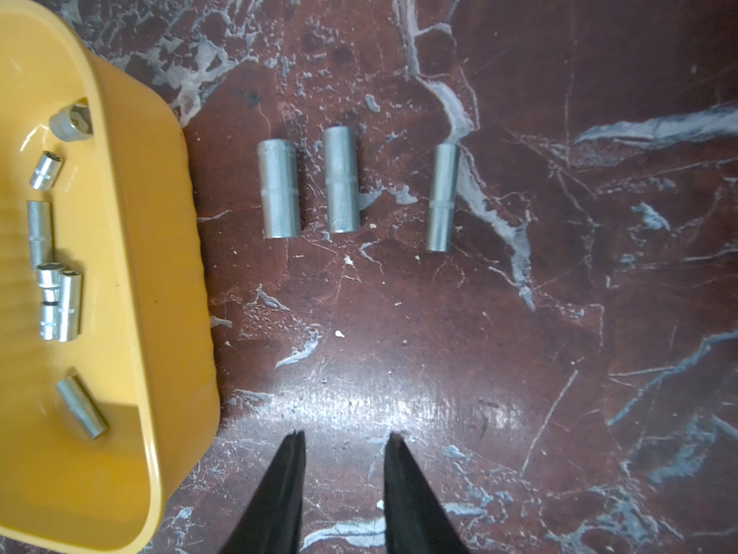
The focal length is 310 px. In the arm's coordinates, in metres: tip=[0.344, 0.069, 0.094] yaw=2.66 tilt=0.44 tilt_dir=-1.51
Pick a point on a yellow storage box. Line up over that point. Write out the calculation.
Yellow storage box: pixel (174, 249)
Spot straight below the gripper: (378, 355)
Gap right in the image: about -0.107 m
Gap up in the image: about 0.056 m
Image right, in the arm's axes = (cos(yaw), sin(yaw)) = (cos(2.66), sin(2.66)) = (-0.886, 0.463)
Image up, in the arm's axes = (-sin(yaw), cos(yaw)) = (-0.463, -0.886)
Move = gap right * image right + gap up * image up = -0.107 * (-0.886, 0.463) + 0.056 * (-0.463, -0.886) = (0.069, -0.099) m
Target = tip + move = (0.344, 0.069) + (0.069, -0.099) = (0.413, -0.030) m
Distance to move = sqrt(0.069^2 + (-0.099)^2) = 0.121 m
Lined up before moving (within 0.02 m)? 0.121 >= 0.02, so no
